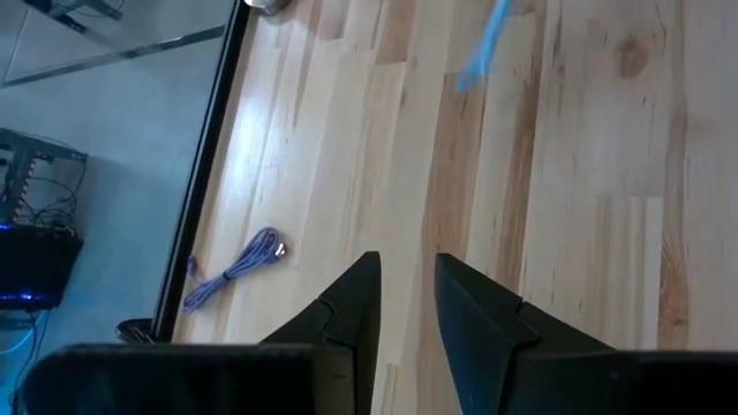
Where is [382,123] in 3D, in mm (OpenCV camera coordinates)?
(11, -91, 390)

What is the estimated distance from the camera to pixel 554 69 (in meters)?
0.315

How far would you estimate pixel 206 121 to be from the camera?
20.35 inches

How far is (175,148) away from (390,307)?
7.640ft

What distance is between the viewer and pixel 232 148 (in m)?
0.499

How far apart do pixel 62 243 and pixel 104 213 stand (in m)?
0.359

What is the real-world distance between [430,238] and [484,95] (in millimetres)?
140

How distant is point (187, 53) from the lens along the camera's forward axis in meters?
2.448

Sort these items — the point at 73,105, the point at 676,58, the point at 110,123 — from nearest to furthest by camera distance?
the point at 676,58
the point at 110,123
the point at 73,105

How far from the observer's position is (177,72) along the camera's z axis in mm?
2462

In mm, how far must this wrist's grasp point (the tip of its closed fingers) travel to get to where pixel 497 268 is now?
215

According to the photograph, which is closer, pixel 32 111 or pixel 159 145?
pixel 159 145

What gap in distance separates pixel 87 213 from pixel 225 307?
2.859 metres

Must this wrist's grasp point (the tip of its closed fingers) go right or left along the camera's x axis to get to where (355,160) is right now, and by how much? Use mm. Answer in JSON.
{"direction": "left", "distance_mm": 27}

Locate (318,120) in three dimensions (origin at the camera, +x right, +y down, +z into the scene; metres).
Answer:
(-0.061, -0.105, 0.434)

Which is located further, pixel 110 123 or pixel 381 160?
pixel 110 123

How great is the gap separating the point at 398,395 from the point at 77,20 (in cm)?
435.6

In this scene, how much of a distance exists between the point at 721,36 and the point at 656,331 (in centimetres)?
21.3

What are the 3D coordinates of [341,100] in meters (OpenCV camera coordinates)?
(-0.034, -0.125, 0.423)

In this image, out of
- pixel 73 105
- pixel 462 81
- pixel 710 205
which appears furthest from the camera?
pixel 73 105

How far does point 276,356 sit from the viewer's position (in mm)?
35

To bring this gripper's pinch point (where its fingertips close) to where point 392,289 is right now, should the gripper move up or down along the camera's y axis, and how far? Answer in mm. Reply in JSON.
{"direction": "down", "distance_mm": 53}

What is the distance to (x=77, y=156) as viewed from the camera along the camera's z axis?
2.854 metres

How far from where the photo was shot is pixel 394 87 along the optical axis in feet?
1.285

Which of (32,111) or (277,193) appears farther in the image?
(32,111)

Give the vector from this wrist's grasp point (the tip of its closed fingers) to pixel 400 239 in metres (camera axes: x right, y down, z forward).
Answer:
(0.017, 0.007, 0.240)

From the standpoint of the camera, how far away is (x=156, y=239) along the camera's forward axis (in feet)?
7.088
